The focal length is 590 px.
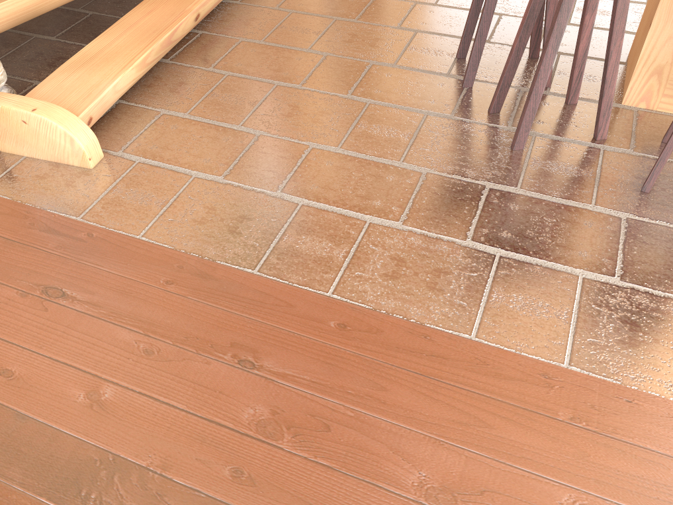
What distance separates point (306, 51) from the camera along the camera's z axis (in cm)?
335

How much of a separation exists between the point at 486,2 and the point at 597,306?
5.08 feet

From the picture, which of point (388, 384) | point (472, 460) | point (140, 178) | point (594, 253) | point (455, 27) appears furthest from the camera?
point (455, 27)

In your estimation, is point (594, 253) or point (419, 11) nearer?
point (594, 253)

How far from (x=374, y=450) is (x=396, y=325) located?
45cm

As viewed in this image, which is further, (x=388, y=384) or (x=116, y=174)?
(x=116, y=174)

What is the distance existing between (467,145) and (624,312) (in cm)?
104

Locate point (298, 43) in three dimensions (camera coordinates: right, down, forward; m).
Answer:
(-0.22, -1.22, 3.42)

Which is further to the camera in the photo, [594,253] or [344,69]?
[344,69]

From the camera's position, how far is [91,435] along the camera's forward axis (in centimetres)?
175

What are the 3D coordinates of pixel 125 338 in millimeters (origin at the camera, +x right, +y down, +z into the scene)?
(-716, 292, 1988)

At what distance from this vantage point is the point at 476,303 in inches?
80.9

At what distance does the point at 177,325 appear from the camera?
6.63 ft

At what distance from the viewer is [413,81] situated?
3.10 metres

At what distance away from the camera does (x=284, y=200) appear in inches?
96.8

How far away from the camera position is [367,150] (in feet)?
8.81

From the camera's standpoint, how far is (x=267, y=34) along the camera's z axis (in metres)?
3.51

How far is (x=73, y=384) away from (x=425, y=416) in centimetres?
111

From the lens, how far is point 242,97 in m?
3.03

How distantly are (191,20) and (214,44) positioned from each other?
7.1 inches

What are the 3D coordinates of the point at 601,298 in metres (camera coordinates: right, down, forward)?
(0.93, 0.16, 2.06)

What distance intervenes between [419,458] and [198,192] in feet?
4.75

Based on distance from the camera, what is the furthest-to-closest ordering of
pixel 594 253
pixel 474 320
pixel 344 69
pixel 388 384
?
pixel 344 69 > pixel 594 253 > pixel 474 320 > pixel 388 384
